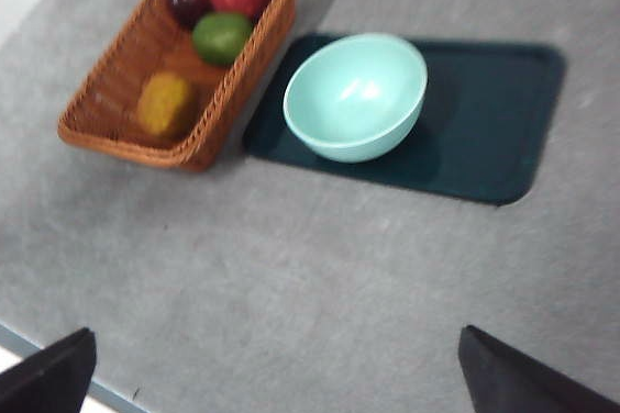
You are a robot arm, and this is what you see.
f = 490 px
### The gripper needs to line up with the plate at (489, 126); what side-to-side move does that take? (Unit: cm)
From here, 17.6 centimetres to the right.

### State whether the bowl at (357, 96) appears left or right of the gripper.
I'm going with right.

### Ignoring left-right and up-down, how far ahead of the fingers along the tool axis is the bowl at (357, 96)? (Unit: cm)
Roughly 36.7 centimetres ahead of the tips.

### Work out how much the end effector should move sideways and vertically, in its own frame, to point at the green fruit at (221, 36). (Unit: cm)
Move the gripper 5.7 centimetres to the left and 6.7 centimetres up.

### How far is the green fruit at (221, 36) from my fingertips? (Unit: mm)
Close to 448 millimetres.

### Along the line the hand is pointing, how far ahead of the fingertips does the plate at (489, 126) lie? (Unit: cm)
31.0 centimetres ahead.

